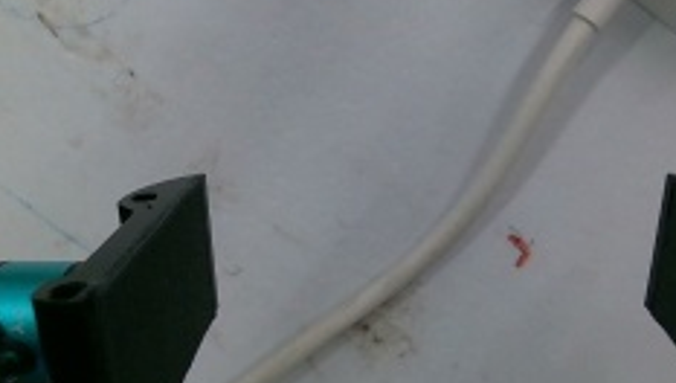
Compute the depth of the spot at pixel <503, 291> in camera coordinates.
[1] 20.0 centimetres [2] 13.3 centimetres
[1] 20.0 centimetres

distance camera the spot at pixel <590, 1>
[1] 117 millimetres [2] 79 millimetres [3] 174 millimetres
[3] 174 millimetres

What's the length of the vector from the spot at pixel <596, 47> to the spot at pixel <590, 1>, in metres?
0.020 metres

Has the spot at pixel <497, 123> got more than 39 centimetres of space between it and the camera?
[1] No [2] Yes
[1] No

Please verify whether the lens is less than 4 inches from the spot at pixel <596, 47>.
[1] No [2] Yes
[1] No

